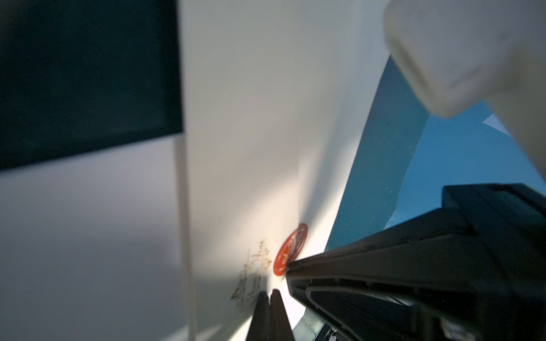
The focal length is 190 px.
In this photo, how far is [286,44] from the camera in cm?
4.6

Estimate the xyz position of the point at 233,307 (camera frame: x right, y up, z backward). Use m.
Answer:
(-0.014, -0.046, -0.076)

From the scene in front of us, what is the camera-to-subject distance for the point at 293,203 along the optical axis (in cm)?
8.1

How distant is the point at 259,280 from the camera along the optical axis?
85mm

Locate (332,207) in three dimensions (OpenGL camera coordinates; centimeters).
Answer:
(4.1, -1.5, -12.4)

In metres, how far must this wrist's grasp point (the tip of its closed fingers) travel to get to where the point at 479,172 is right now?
0.461

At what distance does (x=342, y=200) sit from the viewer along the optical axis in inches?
5.45

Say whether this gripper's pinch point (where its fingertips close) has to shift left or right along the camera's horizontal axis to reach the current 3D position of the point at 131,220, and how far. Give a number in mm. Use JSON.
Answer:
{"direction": "left", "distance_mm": 27}

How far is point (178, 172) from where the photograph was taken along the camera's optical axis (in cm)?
4.1

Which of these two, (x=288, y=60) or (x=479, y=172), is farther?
(x=479, y=172)

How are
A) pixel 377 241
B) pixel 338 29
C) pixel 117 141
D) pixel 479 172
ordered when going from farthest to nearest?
pixel 479 172 > pixel 377 241 > pixel 338 29 > pixel 117 141

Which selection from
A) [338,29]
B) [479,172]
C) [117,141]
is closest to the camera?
[117,141]

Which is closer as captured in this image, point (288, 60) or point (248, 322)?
point (288, 60)

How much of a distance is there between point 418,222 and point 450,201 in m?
0.021

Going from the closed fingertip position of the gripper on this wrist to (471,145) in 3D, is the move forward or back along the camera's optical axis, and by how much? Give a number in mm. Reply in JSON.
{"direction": "forward", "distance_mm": 239}

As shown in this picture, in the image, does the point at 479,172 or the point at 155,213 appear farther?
the point at 479,172

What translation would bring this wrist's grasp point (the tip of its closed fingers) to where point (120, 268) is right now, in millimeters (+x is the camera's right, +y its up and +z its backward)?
(-30, 34, 57)

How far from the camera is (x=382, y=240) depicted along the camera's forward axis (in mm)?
83

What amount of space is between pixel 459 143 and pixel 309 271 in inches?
16.72

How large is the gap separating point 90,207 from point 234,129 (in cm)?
3.0

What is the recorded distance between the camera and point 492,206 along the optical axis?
0.077m

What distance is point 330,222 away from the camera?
13.3 centimetres

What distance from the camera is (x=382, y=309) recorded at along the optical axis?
0.283 feet

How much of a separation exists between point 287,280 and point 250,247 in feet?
0.162

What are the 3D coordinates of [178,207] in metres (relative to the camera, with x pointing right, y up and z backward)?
(-0.021, -0.005, -0.043)

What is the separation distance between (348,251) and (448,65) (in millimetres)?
72
